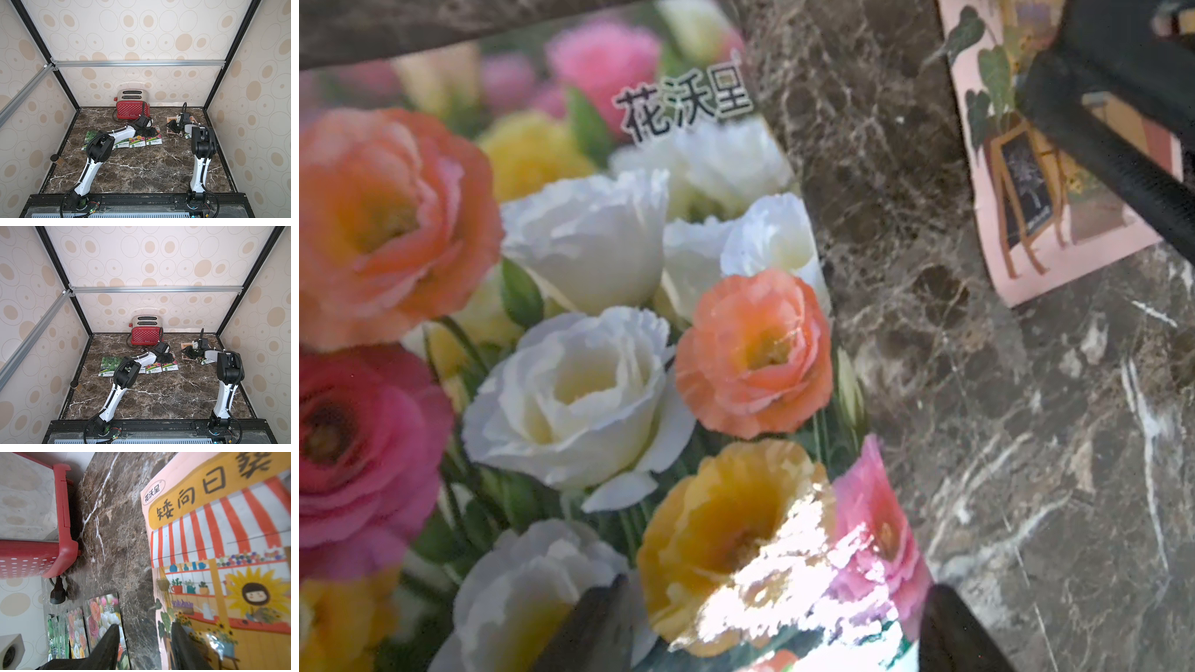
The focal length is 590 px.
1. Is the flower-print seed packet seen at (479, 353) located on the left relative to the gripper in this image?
Yep.
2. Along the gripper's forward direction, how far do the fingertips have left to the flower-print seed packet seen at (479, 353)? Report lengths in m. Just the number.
0.013
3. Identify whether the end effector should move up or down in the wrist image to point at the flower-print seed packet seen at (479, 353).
up
